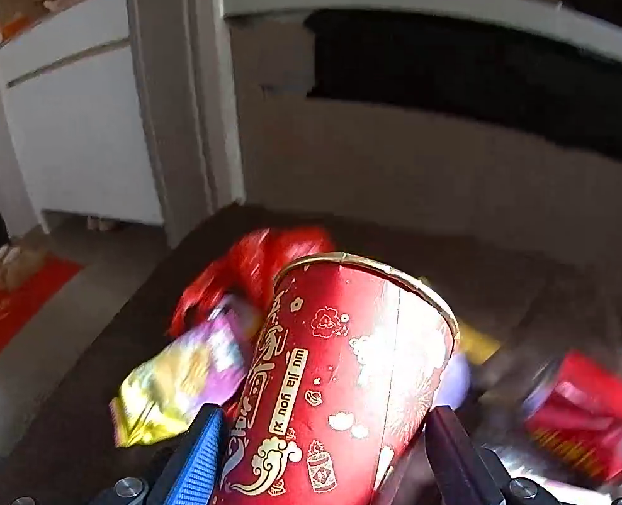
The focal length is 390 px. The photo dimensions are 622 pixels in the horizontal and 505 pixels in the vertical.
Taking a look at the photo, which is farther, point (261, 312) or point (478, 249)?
point (478, 249)

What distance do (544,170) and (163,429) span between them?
2.324ft

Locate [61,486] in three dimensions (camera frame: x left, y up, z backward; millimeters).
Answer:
(195, -169, -209)

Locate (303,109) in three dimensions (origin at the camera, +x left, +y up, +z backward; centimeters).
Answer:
(1.7, 29.0, -74.2)

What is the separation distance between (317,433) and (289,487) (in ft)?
0.053

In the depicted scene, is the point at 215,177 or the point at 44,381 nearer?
the point at 215,177

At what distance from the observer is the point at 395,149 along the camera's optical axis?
718 millimetres

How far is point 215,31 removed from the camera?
0.628 meters

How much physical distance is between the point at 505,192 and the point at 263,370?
695 mm

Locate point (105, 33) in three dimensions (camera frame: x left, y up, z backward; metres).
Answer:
(0.620, 0.695, -0.922)

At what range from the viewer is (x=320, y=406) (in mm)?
94

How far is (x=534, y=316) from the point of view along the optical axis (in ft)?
1.150

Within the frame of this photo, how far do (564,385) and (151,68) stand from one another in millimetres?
790

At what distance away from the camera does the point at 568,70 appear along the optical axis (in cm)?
48.5

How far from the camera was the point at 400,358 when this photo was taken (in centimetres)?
10.2

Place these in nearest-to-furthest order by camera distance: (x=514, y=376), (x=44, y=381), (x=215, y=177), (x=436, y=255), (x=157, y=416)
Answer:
1. (x=157, y=416)
2. (x=514, y=376)
3. (x=436, y=255)
4. (x=215, y=177)
5. (x=44, y=381)

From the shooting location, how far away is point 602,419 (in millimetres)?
184

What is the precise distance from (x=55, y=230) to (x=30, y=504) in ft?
6.419

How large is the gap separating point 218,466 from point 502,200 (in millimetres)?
720

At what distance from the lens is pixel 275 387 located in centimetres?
10.2

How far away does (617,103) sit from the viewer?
470 millimetres

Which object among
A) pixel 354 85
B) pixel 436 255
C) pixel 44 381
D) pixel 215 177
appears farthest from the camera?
pixel 44 381

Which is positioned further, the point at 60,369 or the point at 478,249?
the point at 60,369
